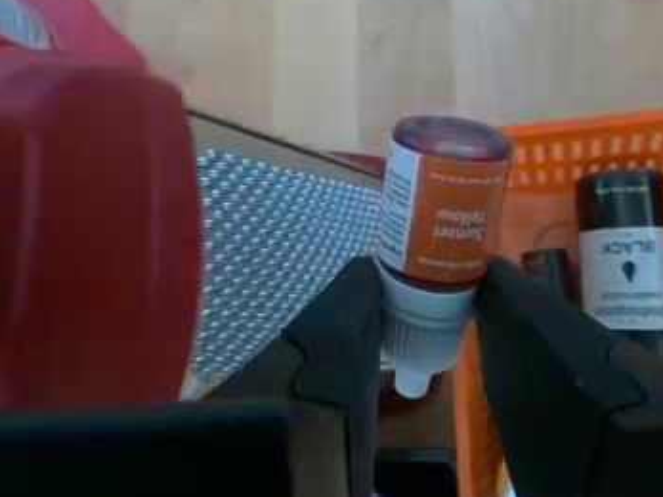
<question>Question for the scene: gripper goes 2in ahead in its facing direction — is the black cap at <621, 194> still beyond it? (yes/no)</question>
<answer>yes</answer>
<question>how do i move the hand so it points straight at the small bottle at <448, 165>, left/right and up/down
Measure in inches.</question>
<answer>right 0.0in, up 1.0in</answer>
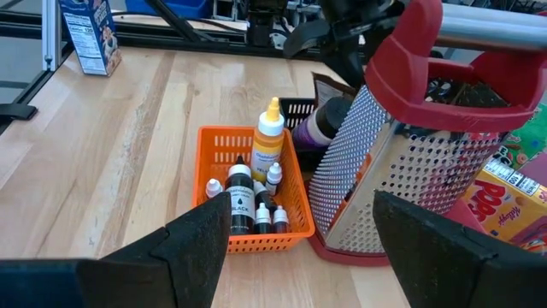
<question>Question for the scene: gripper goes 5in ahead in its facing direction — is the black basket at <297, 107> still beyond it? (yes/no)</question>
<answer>yes</answer>
